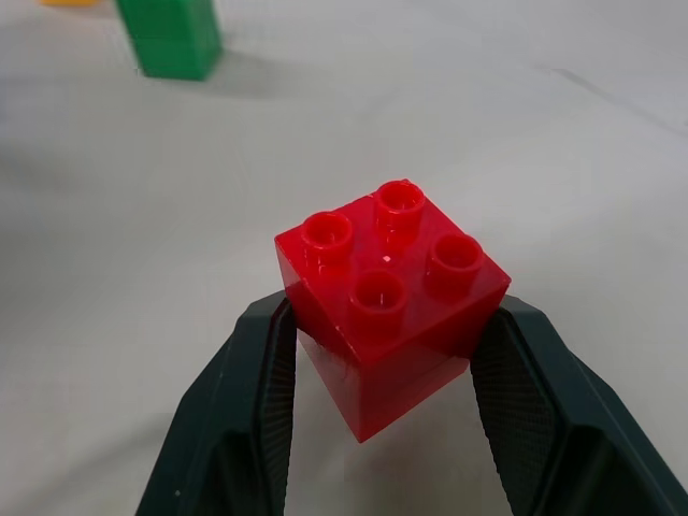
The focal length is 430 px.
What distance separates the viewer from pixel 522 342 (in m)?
0.07

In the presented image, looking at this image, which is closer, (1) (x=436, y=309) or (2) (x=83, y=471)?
(1) (x=436, y=309)

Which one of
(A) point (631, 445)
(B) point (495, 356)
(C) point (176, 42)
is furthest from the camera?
(C) point (176, 42)

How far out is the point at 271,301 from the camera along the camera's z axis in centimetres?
9.2

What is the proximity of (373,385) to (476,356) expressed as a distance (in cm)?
2.8

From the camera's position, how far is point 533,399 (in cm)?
6.6

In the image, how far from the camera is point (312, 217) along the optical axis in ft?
0.27

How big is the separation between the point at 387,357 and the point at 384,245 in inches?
0.92

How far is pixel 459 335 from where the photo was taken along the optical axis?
8.3 centimetres

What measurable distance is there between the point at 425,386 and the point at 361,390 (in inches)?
0.81

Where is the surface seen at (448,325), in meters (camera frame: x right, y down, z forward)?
(0.020, 0.013, 0.076)

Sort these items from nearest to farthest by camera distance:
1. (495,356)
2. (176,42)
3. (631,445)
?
(631,445) → (495,356) → (176,42)

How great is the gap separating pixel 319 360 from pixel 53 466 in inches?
3.01

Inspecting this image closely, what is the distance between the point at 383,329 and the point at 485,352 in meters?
0.03

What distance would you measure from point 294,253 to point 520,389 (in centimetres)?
4.7

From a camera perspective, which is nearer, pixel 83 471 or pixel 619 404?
pixel 619 404

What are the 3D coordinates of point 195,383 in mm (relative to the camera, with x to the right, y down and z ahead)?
(-22, 21, 68)

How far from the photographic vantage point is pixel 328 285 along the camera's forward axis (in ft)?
0.26

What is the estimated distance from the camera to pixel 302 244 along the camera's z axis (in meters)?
0.09

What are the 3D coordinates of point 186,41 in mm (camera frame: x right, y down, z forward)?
(-69, -96, 195)

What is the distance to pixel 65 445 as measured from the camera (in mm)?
111

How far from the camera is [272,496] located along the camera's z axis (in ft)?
0.22
